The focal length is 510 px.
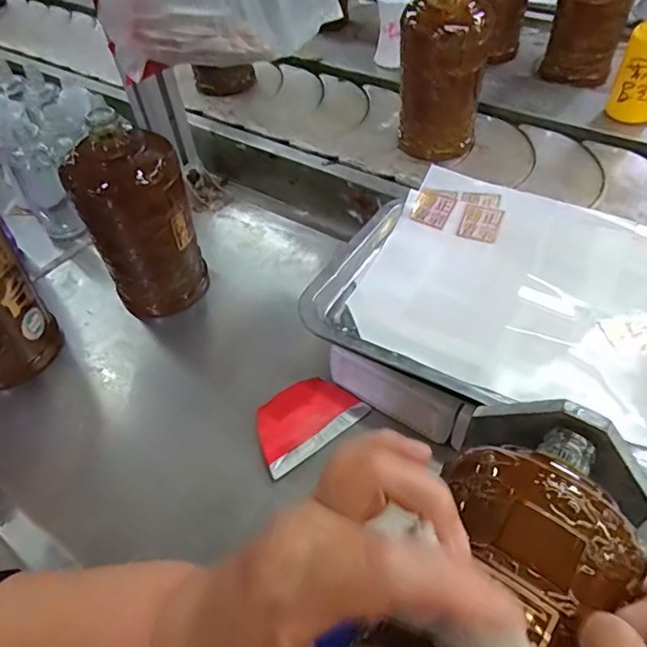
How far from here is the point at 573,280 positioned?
41.7 cm

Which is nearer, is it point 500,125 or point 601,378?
point 601,378

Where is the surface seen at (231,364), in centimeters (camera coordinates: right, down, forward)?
(-9.4, 4.2, 51.8)

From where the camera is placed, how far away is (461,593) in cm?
14.7

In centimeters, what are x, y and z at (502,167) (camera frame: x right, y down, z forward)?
(20.7, -18.0, 58.6)

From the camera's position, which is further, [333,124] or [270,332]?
[333,124]

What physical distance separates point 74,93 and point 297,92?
0.951 ft

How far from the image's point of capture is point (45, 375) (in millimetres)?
453

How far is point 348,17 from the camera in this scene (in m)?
0.85

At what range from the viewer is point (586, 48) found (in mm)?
650

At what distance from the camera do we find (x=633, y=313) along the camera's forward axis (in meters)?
0.39

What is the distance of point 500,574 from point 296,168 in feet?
1.62

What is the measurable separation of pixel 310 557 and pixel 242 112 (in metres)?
0.64

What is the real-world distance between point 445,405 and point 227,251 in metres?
0.30

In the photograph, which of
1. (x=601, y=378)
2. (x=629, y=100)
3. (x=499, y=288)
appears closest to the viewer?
(x=601, y=378)

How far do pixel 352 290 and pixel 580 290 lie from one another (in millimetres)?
184

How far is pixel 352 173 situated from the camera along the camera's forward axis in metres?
0.56

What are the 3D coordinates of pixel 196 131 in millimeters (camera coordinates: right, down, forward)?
(-157, -239, 632)

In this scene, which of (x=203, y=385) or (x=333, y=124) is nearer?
(x=203, y=385)

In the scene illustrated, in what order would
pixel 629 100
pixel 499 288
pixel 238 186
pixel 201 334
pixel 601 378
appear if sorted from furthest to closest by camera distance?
pixel 238 186 → pixel 629 100 → pixel 201 334 → pixel 499 288 → pixel 601 378

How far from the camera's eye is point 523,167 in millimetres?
580

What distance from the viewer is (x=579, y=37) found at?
2.132ft

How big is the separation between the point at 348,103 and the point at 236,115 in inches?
5.93
